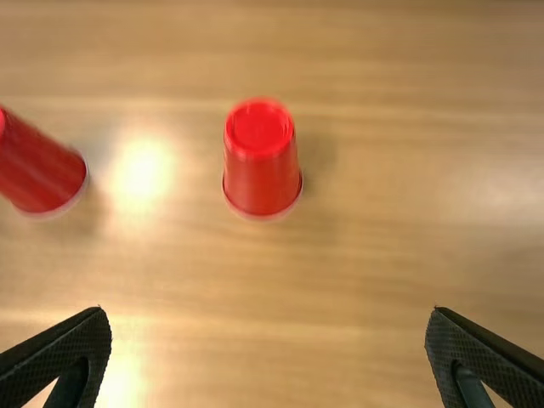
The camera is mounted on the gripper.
Q: distance between the point at (253, 84) and the point at (416, 47), in centimetres?

Around 24.0 cm.

i need the depth for the point at (416, 47)
Give it in centimetres.

46.6 cm or so.

Distance of the point at (413, 216) from the lens, in centimetres?

Estimated at 37.5 cm.

What distance is the point at (165, 122) from the camera at, in centimetres?

Close to 42.6 cm.

How far are the point at (413, 216) and the point at (165, 122) from each other, in centimetres?

About 32.5 cm.

Which of the point at (123, 353) and the point at (253, 84) is at the greater distance from the camera?

I'd go with the point at (253, 84).

